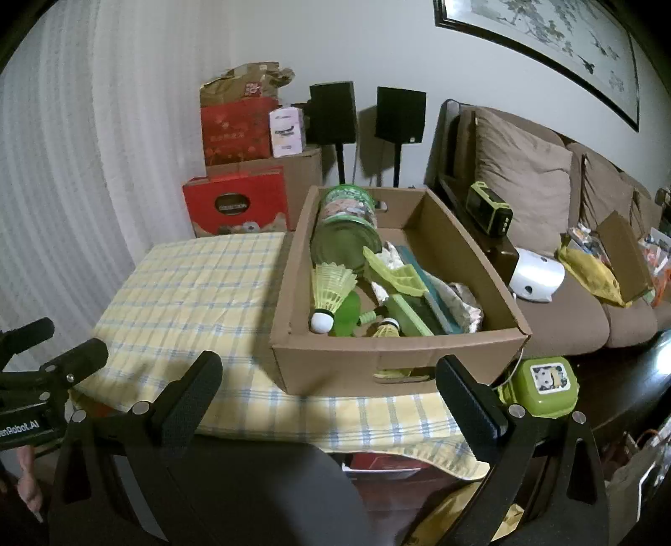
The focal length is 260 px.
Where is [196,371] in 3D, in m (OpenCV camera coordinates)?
(-0.048, 0.034, 0.081)

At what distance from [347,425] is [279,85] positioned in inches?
38.95

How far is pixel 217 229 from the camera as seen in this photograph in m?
0.775

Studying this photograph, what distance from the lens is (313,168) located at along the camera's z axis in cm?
75.2

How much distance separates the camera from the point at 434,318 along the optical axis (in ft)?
0.928

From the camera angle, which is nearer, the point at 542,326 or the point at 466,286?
the point at 466,286

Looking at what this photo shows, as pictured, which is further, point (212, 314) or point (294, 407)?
point (212, 314)

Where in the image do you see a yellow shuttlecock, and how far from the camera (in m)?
(329,290), 0.314 m

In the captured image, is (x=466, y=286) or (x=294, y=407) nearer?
(x=294, y=407)

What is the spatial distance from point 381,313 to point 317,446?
7.28 inches

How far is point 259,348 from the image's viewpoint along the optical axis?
0.298 meters

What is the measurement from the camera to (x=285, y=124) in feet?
2.302

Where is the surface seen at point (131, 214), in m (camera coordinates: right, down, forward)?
(-0.433, -0.142, 0.437)

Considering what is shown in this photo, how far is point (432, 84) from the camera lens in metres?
0.817

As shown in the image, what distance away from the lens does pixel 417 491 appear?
0.518 m

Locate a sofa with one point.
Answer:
(559, 325)

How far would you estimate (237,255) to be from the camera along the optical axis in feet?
1.505

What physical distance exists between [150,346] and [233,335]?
0.131 m

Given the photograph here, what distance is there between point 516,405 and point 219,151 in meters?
0.893
